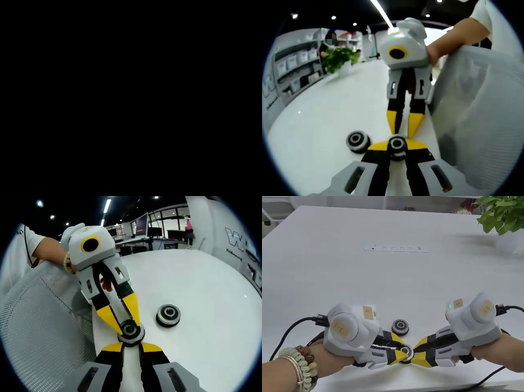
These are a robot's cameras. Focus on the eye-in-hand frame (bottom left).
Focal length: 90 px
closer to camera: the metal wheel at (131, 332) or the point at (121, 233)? The metal wheel at (131, 332).
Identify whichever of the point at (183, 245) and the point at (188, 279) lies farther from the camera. The point at (183, 245).
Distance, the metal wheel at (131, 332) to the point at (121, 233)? ~180.9 inches.
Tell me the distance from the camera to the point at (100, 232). ~3.4 inches.
